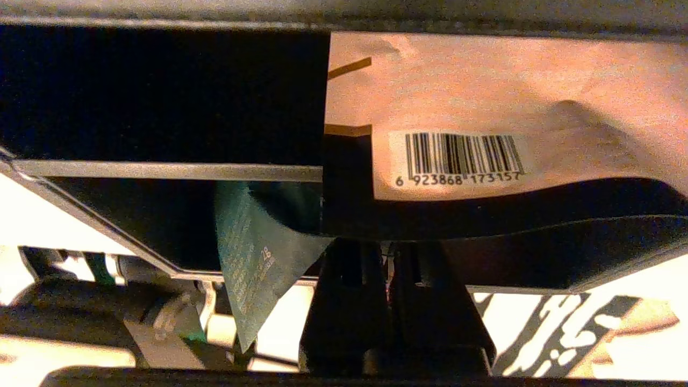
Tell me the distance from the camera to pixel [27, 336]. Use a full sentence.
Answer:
The image puts pixel [27, 336] at a depth of 11.9 inches.
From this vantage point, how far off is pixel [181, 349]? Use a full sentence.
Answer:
The camera depth at pixel [181, 349] is 12.2 inches.
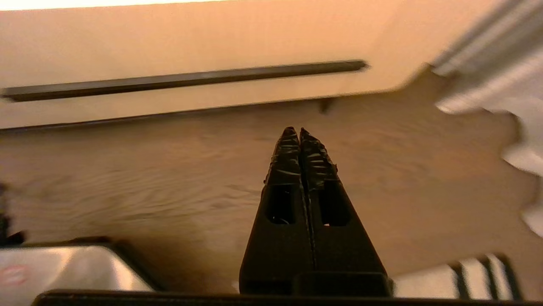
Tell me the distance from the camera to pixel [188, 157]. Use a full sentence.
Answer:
The image puts pixel [188, 157] at a depth of 27.5 inches.
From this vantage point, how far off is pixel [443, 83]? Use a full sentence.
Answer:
The camera depth at pixel [443, 83] is 32.9 inches.
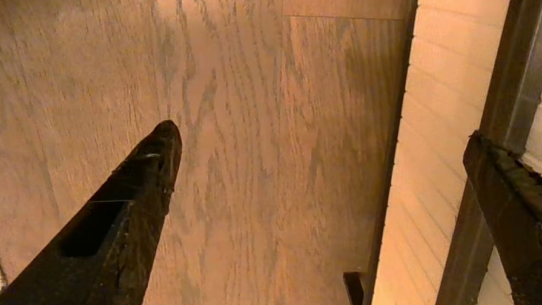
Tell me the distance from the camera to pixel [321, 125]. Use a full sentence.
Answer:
The image puts pixel [321, 125] at a depth of 17.5 inches.
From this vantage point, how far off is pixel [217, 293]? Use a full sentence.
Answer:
The camera depth at pixel [217, 293] is 21.1 inches.
